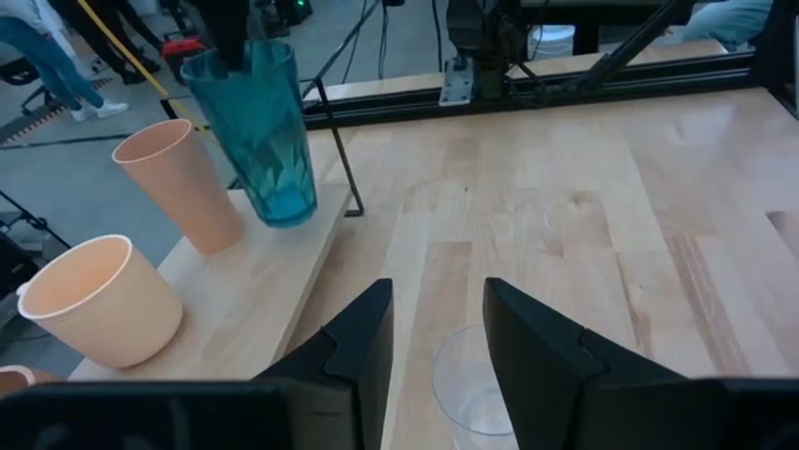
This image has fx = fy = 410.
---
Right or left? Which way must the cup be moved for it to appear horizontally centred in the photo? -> Right.
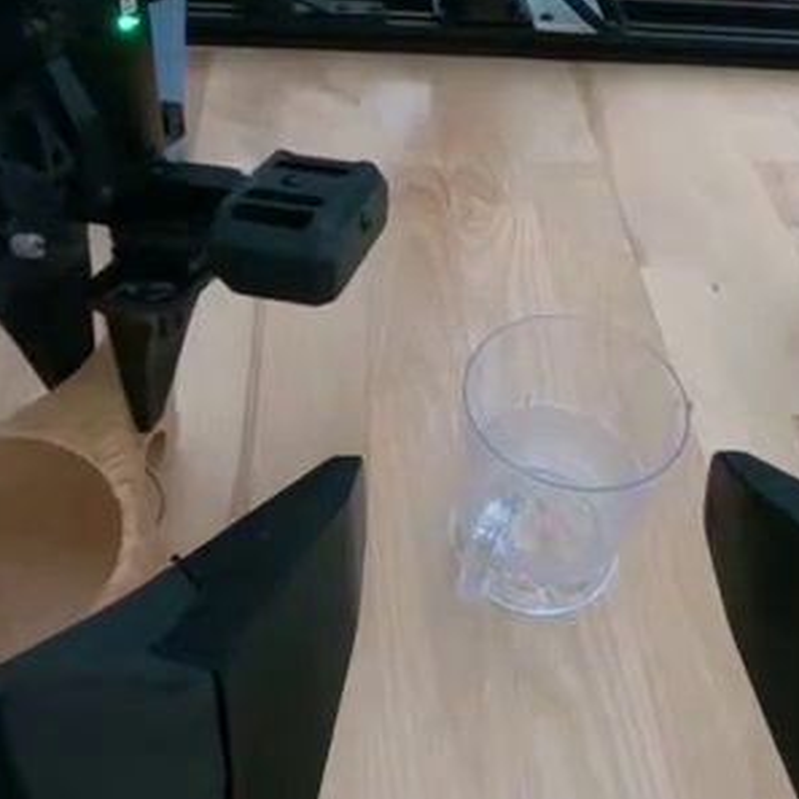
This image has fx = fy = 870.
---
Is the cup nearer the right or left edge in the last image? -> Right.
